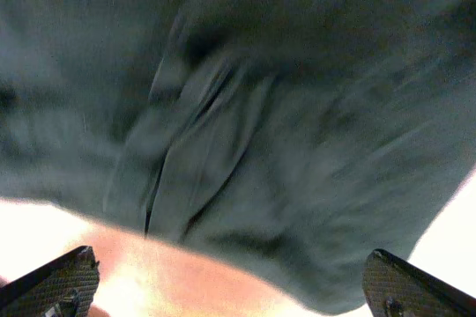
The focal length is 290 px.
1. From where this photo was taken, how far away is the dark garment at column 264, row 130? Answer in inches. Return JSON.
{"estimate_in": 7.6}
2. Please tell me how far I should go up or down in the gripper's frame to center on the dark garment at column 264, row 130. Answer in inches. Return JSON. Count down as positive.
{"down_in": -0.3}
3. The dark garment at column 264, row 130: left or right of the hand? Return JSON.
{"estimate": "right"}
